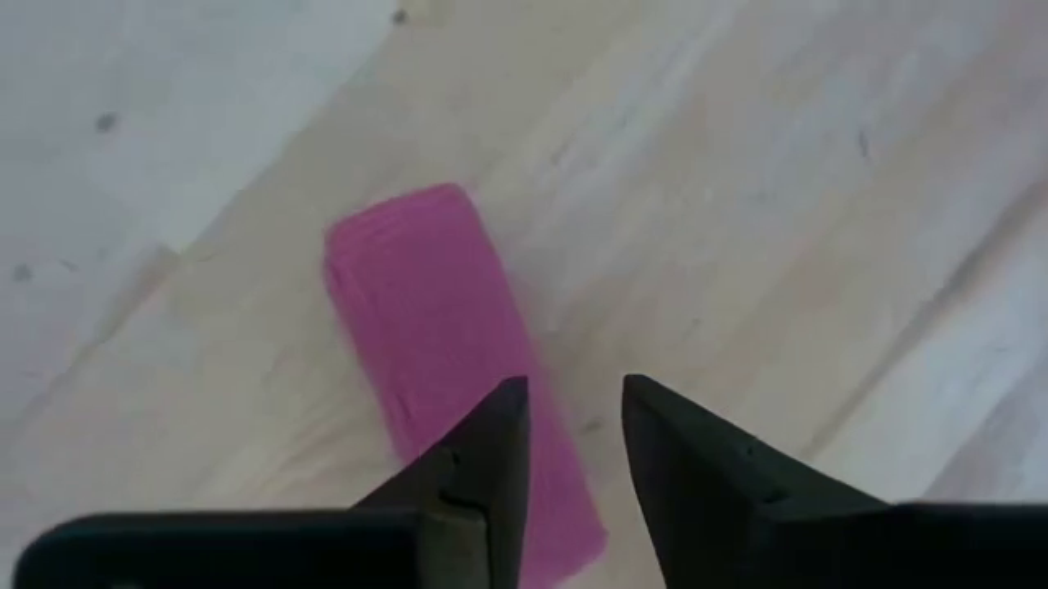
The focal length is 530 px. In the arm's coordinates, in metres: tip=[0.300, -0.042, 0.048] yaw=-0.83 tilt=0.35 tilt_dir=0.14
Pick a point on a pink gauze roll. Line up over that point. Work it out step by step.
Pink gauze roll: pixel (413, 267)
Going straight down, the gripper lands at: (535, 358)
Gap right in the picture: about -0.033 m
Gap up in the picture: about 0.026 m
Picture right, in the arm's axes = (cos(yaw), sin(yaw)) = (cos(-0.83), sin(-0.83)) = (0.675, -0.738)
Picture up, in the arm's axes = (-sin(yaw), cos(yaw)) = (0.738, 0.675)
Move = gap right * picture right + gap up * picture up = -0.033 * (0.675, -0.738) + 0.026 * (0.738, 0.675) = (-0.003, 0.042) m
Target = tip + move = (0.300, -0.042) + (-0.003, 0.042) = (0.297, 0.000) m
Length of the move = sqrt((-0.003)^2 + 0.042^2) = 0.042 m
Lined up already (within 0.02 m)? 0.042 >= 0.02, so no
